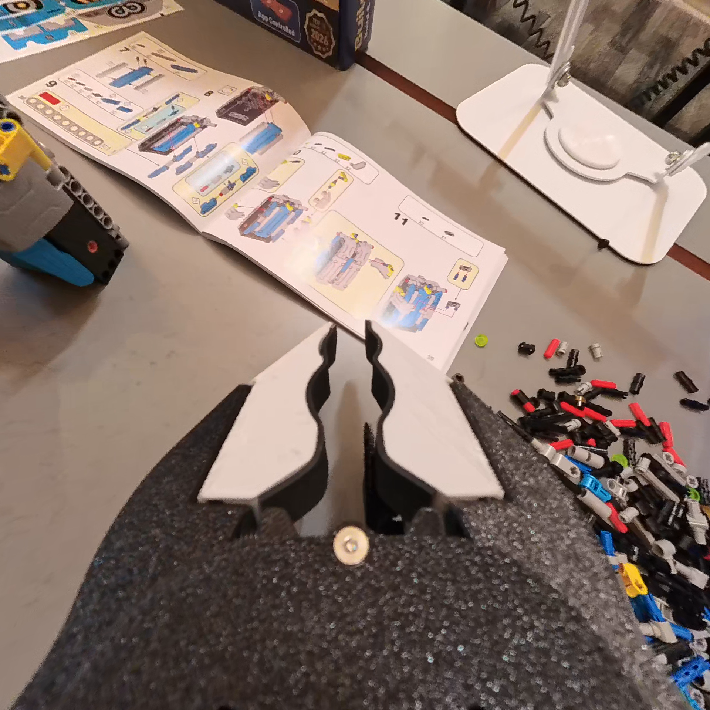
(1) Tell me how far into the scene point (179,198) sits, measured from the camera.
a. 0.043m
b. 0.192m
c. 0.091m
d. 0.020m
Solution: b
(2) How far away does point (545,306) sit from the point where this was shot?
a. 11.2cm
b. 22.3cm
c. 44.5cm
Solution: b
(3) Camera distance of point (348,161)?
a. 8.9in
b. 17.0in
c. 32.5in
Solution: a
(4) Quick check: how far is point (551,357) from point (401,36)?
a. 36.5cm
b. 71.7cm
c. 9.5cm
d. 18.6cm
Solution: a
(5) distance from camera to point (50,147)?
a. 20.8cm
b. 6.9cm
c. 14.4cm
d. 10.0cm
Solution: a
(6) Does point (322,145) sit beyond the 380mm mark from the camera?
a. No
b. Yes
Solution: a
